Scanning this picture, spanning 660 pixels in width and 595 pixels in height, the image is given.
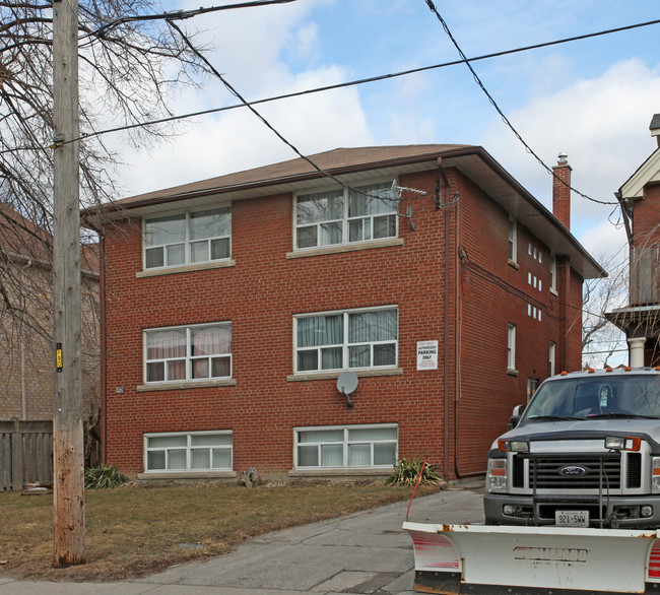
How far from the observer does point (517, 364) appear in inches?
835

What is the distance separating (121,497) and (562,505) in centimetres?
1118

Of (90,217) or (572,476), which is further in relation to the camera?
(90,217)

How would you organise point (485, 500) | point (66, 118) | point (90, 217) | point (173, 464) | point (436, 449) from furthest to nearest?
point (173, 464), point (436, 449), point (90, 217), point (66, 118), point (485, 500)

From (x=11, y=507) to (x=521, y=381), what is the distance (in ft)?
40.6

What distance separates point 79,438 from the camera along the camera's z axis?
30.0 ft

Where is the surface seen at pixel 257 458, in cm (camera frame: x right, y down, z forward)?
(-163, 362, 1909)

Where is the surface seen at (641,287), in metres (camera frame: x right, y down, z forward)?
(3.52, -0.11, 9.59)

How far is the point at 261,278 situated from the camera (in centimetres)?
1945

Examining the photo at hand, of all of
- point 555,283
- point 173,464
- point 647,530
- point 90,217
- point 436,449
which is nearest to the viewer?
point 647,530

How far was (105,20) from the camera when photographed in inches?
472

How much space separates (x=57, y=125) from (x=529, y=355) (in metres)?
15.6

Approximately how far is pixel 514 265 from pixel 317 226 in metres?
5.28

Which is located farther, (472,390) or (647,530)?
(472,390)

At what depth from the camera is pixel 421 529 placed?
23.1 feet

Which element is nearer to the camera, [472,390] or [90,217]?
[90,217]

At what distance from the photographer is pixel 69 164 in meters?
9.61

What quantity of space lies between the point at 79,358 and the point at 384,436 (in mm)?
9622

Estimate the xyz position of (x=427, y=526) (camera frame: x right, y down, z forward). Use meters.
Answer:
(0.81, 1.90, 7.05)

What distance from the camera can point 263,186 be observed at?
19.0 m

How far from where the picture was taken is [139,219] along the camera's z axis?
2136 cm

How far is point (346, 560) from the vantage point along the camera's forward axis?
903 cm

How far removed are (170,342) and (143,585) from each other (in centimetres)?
1260
